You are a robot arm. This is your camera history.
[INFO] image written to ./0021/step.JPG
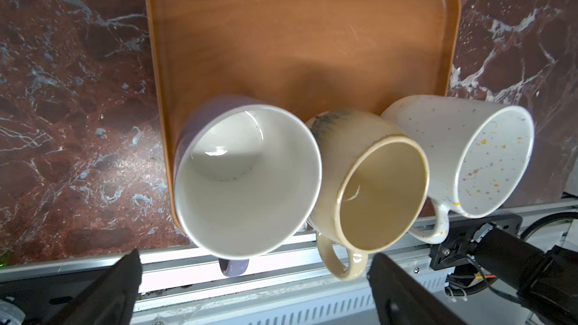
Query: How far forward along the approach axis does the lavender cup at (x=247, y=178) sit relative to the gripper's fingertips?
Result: 115 mm
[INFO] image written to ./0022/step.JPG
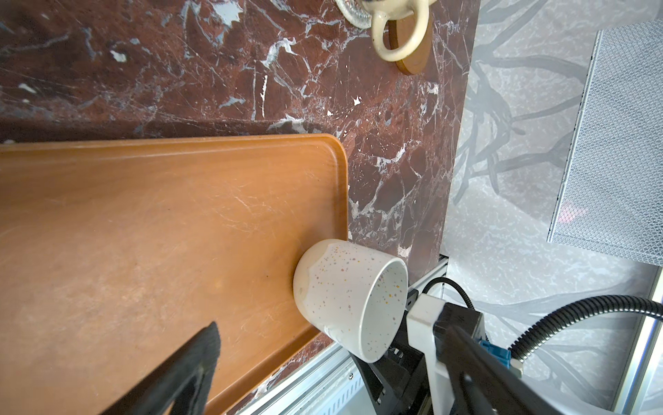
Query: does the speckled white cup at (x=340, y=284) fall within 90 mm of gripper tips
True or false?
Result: false
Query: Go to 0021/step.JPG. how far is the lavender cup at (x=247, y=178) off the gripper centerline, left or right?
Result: 5 mm to the left
